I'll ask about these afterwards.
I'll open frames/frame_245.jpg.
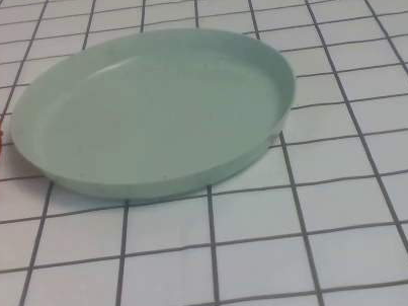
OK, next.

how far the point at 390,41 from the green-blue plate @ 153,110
19.2 centimetres

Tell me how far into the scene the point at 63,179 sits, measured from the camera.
36.7 centimetres

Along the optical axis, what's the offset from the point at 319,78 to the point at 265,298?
-15.0 centimetres

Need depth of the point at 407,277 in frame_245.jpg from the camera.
29.9 centimetres

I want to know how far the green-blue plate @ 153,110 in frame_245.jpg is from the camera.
43.8 centimetres

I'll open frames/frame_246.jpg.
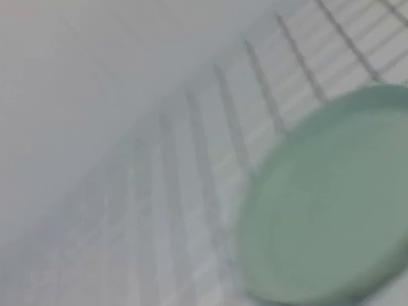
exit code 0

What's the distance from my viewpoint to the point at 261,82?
66.6 centimetres

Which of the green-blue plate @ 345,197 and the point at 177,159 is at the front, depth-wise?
the green-blue plate @ 345,197

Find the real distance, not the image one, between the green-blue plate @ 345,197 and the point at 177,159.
28.8 centimetres

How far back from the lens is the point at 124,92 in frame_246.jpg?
78.8 centimetres

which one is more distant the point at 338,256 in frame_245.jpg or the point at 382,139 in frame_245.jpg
the point at 382,139 in frame_245.jpg

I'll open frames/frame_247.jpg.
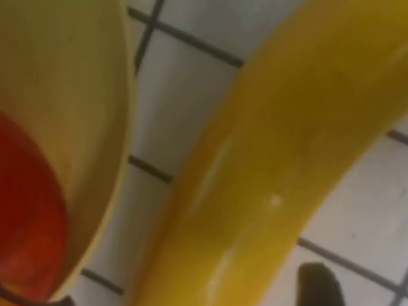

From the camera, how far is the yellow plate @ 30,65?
19.5 centimetres

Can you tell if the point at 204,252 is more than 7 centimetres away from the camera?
yes

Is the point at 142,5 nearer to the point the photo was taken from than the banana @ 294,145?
no

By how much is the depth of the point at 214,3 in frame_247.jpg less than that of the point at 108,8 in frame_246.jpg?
54.5 centimetres

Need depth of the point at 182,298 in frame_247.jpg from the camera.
15.8 centimetres

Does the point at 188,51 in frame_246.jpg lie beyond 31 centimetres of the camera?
yes

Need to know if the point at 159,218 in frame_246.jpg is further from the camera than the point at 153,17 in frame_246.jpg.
no

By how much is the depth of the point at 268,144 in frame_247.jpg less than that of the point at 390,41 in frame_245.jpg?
33.2 centimetres

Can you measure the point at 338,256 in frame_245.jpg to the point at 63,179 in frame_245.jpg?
16.6 centimetres

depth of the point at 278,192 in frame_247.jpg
14.8 centimetres

